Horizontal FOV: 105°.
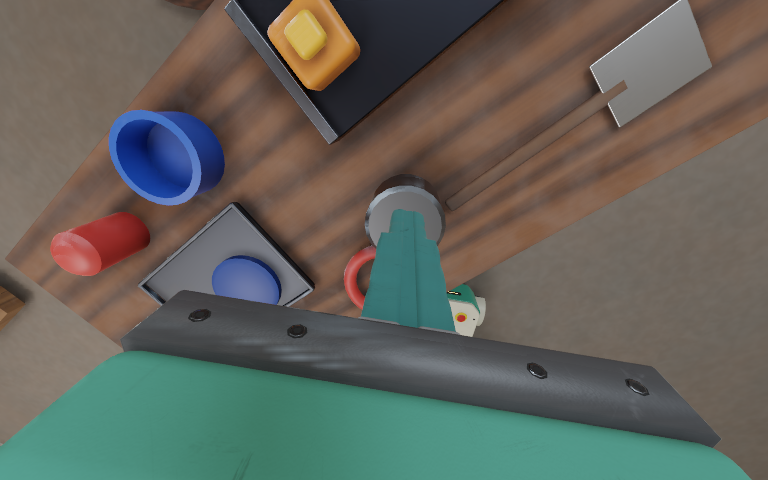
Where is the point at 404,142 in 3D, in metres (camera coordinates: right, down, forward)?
(0.024, -0.115, 0.348)

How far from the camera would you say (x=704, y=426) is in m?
0.06

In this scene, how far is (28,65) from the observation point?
112.0 centimetres

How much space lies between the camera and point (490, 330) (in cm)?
145.7

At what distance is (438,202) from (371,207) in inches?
2.83

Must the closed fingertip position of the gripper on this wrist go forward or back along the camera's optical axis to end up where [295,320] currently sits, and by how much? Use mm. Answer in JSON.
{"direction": "back", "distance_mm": 133}

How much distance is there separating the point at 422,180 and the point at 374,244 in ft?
0.31

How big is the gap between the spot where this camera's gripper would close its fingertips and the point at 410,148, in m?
0.17

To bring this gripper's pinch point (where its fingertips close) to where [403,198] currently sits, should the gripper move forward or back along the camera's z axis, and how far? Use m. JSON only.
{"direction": "forward", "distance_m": 0.102}

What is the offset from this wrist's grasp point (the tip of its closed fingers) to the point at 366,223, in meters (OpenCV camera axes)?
(-0.035, -0.009, 0.119)

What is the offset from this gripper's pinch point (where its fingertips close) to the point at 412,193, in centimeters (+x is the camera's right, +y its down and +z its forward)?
(1.4, -3.9, 9.9)

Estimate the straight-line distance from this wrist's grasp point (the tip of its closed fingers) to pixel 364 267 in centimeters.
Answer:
22.4

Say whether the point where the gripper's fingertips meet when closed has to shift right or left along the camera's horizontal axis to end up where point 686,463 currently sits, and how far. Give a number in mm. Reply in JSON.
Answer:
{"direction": "right", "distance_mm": 40}

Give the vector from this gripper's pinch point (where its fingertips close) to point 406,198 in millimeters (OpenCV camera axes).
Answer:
(8, -34, 101)

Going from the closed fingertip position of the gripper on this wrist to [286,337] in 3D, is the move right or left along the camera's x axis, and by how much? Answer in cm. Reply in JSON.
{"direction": "left", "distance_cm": 3.8}

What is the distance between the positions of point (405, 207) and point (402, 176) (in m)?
0.06

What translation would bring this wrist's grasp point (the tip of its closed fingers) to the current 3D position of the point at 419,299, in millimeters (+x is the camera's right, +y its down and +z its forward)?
(-2, 31, -99)

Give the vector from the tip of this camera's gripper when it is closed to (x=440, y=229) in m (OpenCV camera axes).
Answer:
(0.046, -0.002, 0.112)

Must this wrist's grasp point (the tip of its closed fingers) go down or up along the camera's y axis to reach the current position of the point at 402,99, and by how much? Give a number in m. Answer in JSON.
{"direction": "up", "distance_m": 0.148}

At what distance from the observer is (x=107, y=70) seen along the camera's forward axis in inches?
43.54
